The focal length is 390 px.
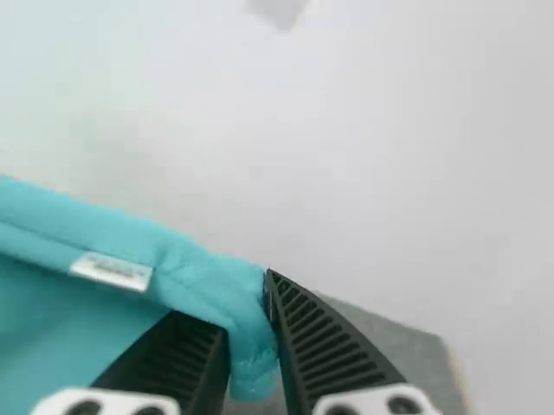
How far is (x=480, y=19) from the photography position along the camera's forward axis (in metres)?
0.44

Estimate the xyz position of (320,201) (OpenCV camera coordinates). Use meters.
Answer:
(0.053, -0.010, 0.584)

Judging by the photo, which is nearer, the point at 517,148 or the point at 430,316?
the point at 517,148

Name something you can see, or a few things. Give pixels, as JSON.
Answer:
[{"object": "teal shirt", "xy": [105, 295]}, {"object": "small white label", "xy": [111, 271]}]

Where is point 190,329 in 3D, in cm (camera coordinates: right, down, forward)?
(-2.4, 3.1, 10.0)

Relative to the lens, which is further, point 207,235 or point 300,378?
point 207,235

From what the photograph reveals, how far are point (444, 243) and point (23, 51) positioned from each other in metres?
0.63

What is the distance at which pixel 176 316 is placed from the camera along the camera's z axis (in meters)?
0.10

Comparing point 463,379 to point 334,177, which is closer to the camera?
point 334,177

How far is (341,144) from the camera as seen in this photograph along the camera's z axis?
1.746 feet

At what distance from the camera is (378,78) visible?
483mm

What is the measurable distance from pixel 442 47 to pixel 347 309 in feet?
1.37

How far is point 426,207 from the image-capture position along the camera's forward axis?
1.907 feet

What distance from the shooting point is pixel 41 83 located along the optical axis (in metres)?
0.49

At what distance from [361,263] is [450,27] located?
0.36 metres

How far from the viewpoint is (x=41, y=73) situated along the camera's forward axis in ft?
1.59

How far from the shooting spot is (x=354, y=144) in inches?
20.95

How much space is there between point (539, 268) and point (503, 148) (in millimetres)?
241
